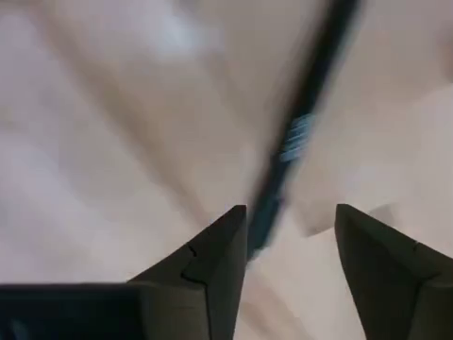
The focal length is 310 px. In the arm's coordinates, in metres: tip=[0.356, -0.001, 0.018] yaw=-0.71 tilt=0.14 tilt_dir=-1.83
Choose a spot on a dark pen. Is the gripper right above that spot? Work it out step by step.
Dark pen: pixel (293, 142)
Spot straight below the gripper: (289, 184)
Gap right in the picture ≈ 0.000 m
Gap up in the picture ≈ 0.022 m
Picture right, in the arm's axes = (cos(yaw), sin(yaw)) = (cos(-0.71), sin(-0.71)) = (0.758, -0.652)
Picture up, in the arm's axes = (-sin(yaw), cos(yaw)) = (0.652, 0.758)
Move = gap right × picture right + gap up × picture up = 0.000 × (0.758, -0.652) + 0.022 × (0.652, 0.758) = (0.014, 0.017) m
New position = tip + move = (0.356, -0.001) + (0.014, 0.017) = (0.370, 0.016) m
Length of the move = √(0.014² + 0.017²) = 0.022 m
Lined up (within 0.02 m)? 0.022 ≥ 0.02, so no
